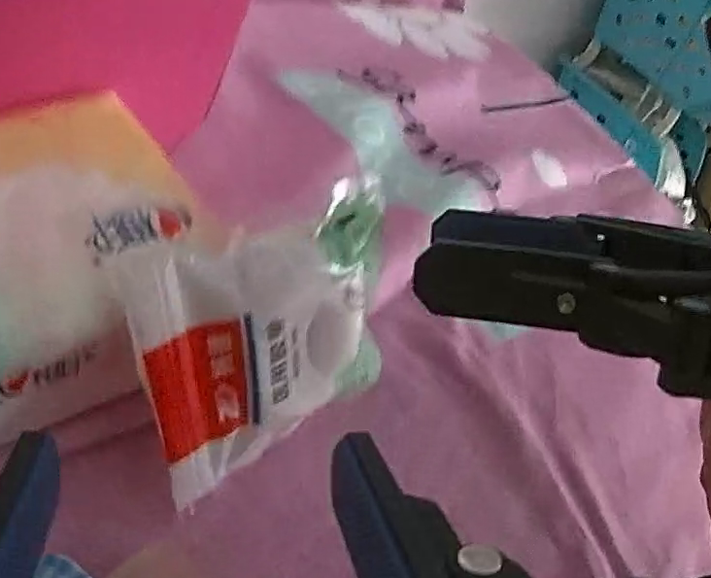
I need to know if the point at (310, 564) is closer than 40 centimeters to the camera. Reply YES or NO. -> YES
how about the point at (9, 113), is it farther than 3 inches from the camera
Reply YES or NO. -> YES
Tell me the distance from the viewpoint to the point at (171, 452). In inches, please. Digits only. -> 5.8
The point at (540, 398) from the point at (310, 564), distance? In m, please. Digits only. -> 0.131
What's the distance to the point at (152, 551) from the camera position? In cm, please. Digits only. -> 14.7
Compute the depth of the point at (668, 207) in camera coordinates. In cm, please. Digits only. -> 43.2
